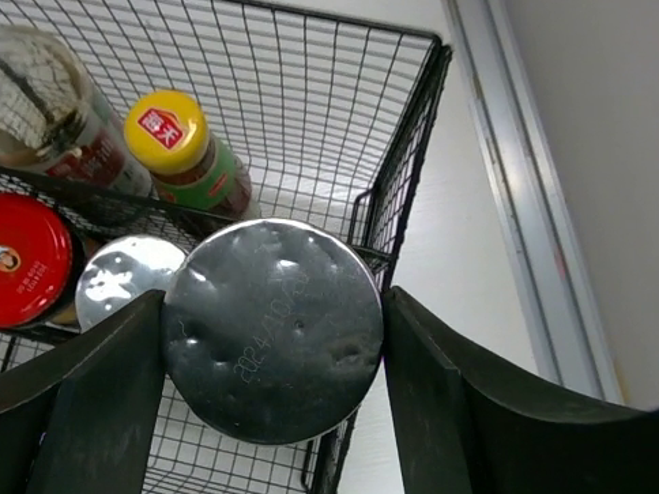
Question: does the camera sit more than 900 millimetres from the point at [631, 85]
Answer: No

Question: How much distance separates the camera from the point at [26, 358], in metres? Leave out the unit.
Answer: 0.400

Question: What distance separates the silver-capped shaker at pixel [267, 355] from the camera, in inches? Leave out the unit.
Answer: 5.2

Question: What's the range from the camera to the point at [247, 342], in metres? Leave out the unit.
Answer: 0.133

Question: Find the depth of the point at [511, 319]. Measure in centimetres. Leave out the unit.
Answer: 43.5

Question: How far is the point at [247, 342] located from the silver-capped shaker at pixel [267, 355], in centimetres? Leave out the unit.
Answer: 0.6

